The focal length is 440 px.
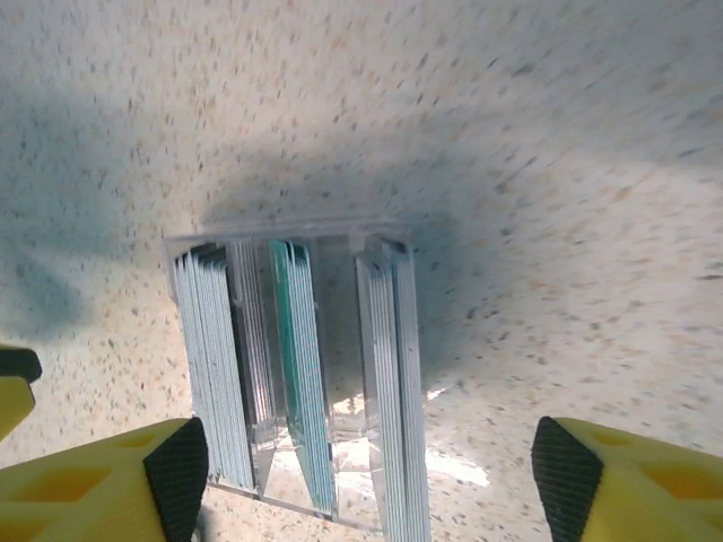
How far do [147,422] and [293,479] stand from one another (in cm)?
9.0

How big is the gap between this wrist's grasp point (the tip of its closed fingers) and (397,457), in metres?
0.04

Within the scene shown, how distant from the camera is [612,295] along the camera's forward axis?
170 millimetres

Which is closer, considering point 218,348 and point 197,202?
point 218,348

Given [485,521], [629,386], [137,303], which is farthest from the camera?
[137,303]

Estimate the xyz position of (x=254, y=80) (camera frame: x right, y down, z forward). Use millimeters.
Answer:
(-48, -87, 196)

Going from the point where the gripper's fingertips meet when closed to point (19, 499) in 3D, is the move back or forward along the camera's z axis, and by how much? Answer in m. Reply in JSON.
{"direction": "back", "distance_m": 0.030}

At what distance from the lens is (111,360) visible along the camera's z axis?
0.25 m

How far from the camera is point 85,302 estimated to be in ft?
0.80

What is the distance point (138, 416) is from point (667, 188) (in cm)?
27.7

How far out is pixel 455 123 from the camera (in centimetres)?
17.6

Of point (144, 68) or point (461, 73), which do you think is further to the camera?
point (144, 68)

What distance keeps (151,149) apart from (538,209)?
0.597 ft

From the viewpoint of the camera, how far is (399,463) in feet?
0.43

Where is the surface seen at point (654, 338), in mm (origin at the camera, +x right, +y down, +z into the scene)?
(112, 24, 169)

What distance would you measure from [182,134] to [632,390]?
0.23 meters

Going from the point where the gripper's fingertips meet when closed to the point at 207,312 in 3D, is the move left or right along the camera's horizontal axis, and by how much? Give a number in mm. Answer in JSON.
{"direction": "left", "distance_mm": 55}

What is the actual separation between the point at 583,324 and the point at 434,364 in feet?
0.21

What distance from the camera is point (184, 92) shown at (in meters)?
0.21

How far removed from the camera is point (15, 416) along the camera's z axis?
164 millimetres

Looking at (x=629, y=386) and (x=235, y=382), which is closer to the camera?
(x=235, y=382)

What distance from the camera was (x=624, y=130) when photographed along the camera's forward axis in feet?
0.53

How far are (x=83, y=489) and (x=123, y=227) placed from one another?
0.19 metres

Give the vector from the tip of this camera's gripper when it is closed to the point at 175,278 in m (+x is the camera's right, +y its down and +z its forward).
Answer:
(-0.068, -0.034, 0.064)

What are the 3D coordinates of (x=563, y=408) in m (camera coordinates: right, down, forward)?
(0.083, 0.055, 0.182)

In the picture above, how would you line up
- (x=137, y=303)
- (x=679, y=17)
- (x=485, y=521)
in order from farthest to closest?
(x=137, y=303)
(x=485, y=521)
(x=679, y=17)

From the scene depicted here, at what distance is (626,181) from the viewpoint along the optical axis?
163mm
